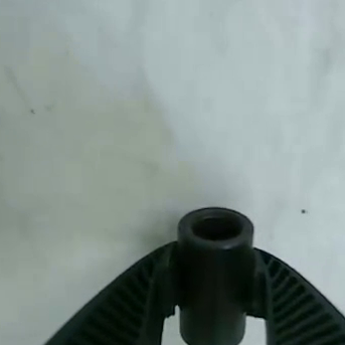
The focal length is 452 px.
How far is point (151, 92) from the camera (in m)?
0.125
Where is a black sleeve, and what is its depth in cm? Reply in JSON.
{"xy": [214, 281], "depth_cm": 11.9}
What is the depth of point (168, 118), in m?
0.128
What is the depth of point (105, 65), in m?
0.123
